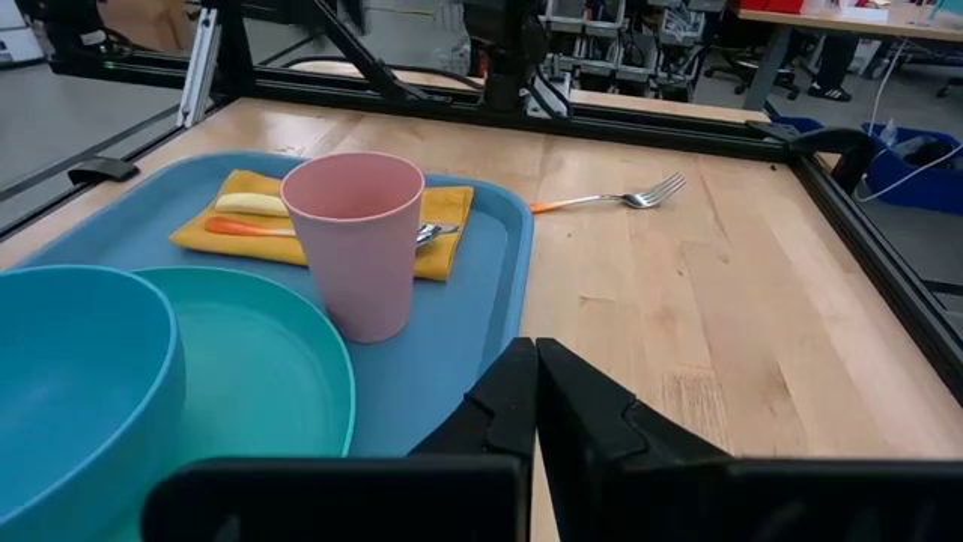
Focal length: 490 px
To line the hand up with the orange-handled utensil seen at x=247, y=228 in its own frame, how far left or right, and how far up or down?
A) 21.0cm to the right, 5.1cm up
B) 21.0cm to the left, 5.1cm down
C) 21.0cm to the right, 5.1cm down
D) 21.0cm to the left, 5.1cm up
B
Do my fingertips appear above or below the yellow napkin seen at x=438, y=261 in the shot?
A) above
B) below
B
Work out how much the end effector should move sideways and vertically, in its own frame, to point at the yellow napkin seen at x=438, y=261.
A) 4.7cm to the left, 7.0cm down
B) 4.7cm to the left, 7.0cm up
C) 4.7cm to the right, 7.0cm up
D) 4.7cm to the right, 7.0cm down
A
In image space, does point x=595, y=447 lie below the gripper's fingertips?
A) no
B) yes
B
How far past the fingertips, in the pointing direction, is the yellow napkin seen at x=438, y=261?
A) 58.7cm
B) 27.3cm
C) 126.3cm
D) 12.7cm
B
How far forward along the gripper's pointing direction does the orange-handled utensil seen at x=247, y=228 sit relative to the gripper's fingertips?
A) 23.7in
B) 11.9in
B
